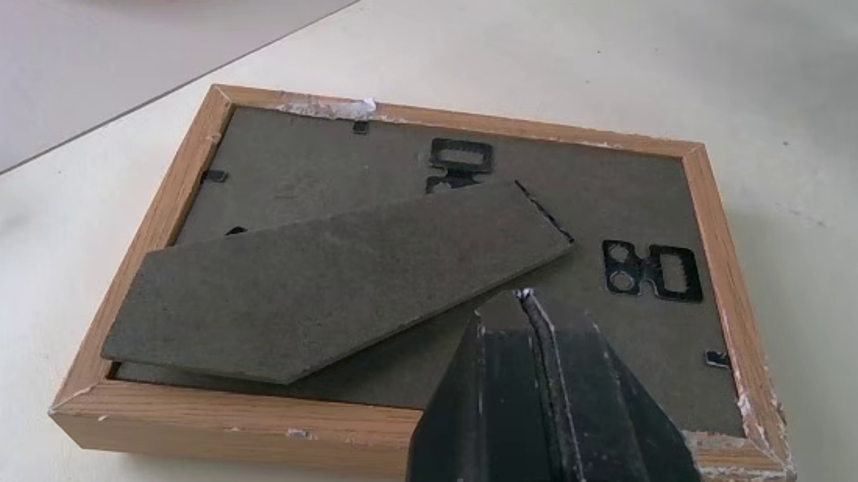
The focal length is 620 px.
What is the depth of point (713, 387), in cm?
15.1
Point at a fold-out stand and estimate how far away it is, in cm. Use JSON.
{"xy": [331, 287], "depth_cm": 14.5}
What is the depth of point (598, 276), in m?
0.169
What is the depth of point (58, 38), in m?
0.238
